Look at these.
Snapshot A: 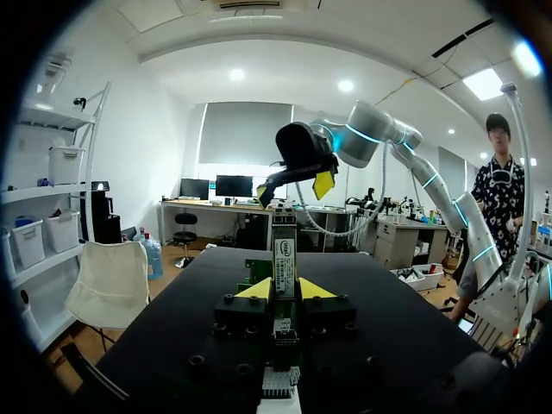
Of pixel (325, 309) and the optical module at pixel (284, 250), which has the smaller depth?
pixel (325, 309)
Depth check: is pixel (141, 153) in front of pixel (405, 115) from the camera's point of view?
yep
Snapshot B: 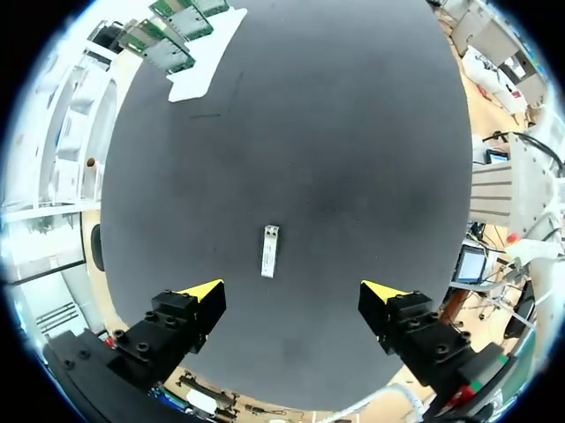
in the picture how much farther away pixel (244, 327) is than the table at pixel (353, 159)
0.03 metres
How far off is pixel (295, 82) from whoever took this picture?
0.18 metres
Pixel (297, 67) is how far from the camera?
0.18 metres
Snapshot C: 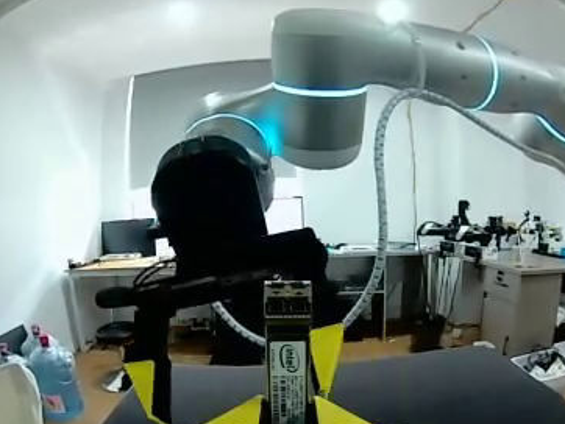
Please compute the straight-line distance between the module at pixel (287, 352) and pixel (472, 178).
3.33 metres
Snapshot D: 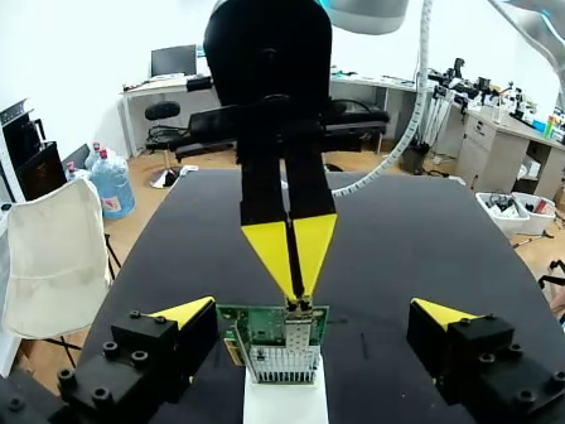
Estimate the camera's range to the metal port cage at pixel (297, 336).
0.15 metres
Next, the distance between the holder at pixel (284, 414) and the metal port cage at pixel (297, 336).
0.13 metres
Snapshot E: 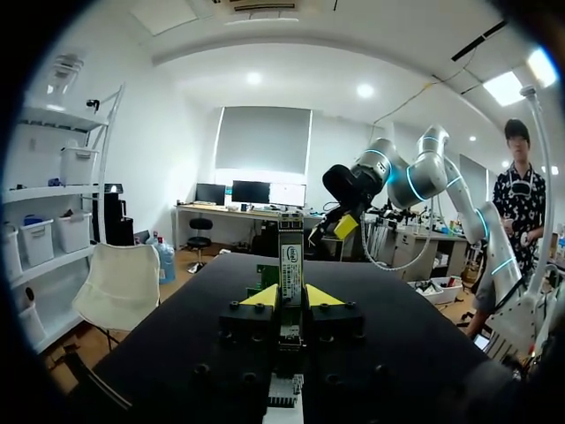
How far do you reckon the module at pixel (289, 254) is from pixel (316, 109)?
3.38 metres
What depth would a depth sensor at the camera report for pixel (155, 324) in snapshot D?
0.07 metres
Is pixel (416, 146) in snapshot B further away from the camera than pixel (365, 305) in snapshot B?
yep
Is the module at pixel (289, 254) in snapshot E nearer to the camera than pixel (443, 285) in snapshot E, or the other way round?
the module at pixel (289, 254) in snapshot E
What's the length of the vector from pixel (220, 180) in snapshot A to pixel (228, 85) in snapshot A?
1.56 metres
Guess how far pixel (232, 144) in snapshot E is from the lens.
2.99 metres
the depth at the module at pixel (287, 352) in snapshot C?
0.10 metres
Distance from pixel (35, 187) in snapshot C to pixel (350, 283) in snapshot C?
2.68 metres
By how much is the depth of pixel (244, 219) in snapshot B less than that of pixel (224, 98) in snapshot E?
2.36 metres
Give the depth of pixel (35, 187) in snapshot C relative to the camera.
1.97 metres
